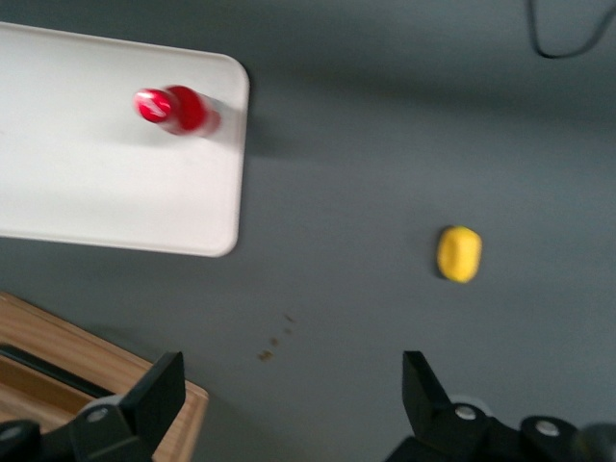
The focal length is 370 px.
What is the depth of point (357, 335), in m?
0.583
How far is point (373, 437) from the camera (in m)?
0.633
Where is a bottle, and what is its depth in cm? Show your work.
Pixel: (183, 111)
Edge pixels: (177, 86), (177, 134)
Size in pixels = 134 - 86 = 48 px
True size ≈ 4.7 cm
Depth = focal length · true size / size in pixels = 370 · 4.7 / 48 = 36.2 cm
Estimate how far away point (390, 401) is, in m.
0.618
